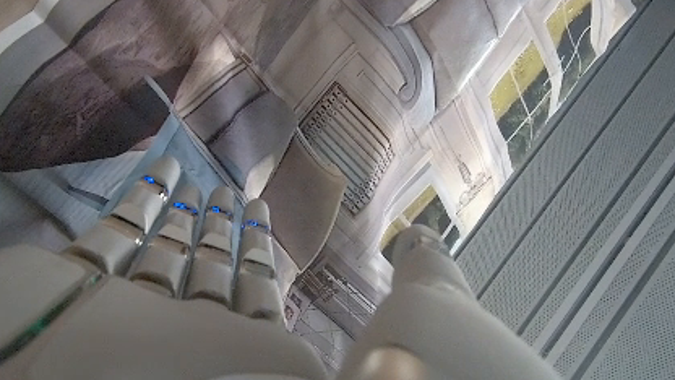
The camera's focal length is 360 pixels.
depth from camera for the point at column 317, row 52
(in cm)
=> About 65.0 cm.
Along the viewing direction, how far away is the point at column 437, row 226 in cm?
=> Somewhere near 85.4 cm.
closer one? the point at column 657, row 119 / the point at column 656, row 375
=> Closer: the point at column 656, row 375
How far back from the lens is the point at column 622, row 184 in cm?
=> Estimated at 158.6 cm.
what depth is the point at column 163, row 122 at
(in cm)
=> That's 50.5 cm.
In this photo, does the point at column 641, row 375 lie less than 200 cm from the point the shot was taken from? Answer yes or no.
=> Yes
Measure how far the point at column 437, row 226 and the point at column 317, row 52 are from each other. (in cm)
=> About 43.9 cm.
The point at column 163, row 122 and the point at column 657, row 119: distance in cm?
=> approx 187.2 cm
